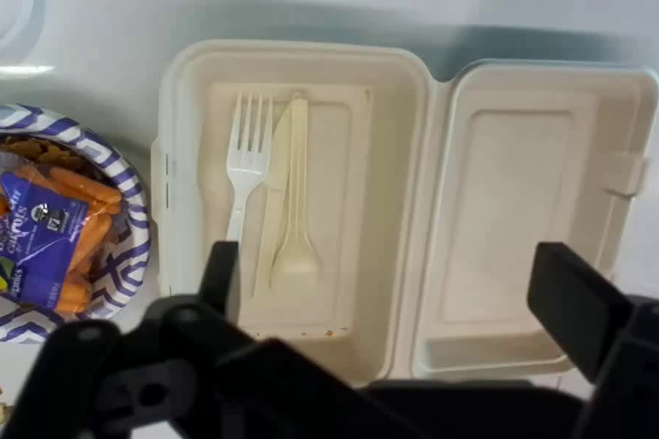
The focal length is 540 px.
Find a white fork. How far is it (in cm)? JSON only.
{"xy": [249, 156], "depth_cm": 35.4}
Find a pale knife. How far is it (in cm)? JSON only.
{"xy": [270, 232], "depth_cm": 37.4}
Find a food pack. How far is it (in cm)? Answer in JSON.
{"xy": [432, 200], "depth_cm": 34.0}
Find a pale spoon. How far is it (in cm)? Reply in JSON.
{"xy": [296, 260], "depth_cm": 38.3}
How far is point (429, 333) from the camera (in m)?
0.418
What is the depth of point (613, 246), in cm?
37.7
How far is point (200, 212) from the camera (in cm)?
36.5
